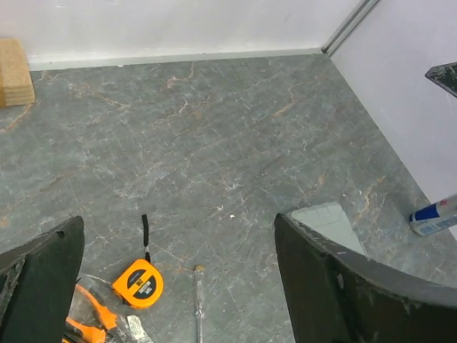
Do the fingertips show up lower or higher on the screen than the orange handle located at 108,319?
The fingertips are higher in the picture.
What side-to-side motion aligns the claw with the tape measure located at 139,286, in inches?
Approximately 2.2 in to the left.
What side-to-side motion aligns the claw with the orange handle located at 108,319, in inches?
Approximately 3.7 in to the left.
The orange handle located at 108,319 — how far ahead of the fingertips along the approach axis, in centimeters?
6.9 cm along the approach axis.
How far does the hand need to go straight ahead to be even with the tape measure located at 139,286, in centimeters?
That'd be 11.3 cm.
